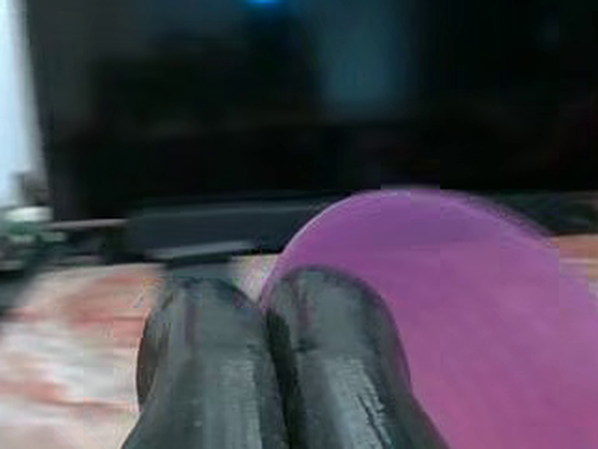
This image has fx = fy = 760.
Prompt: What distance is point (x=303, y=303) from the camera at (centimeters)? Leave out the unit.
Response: 9.4

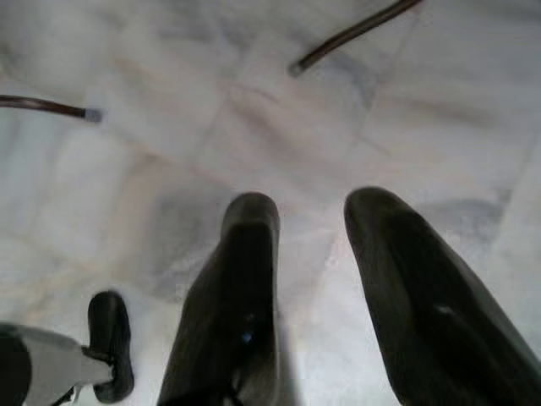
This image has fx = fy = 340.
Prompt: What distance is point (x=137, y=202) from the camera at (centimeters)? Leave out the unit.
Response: 64.9

